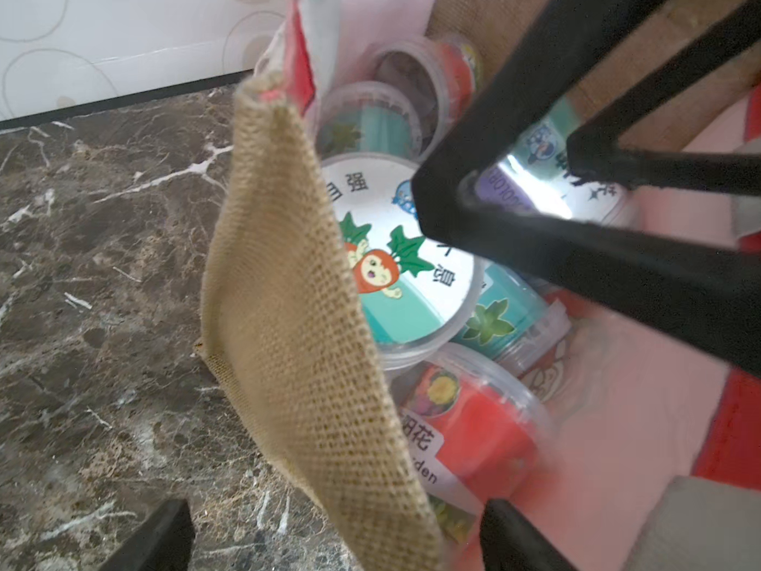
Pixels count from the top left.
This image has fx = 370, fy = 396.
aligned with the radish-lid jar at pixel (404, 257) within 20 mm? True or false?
False.
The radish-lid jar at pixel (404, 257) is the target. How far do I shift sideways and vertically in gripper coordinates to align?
2.6 cm right, 4.3 cm up.
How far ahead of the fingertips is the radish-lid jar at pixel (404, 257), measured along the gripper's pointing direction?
6.9 cm.
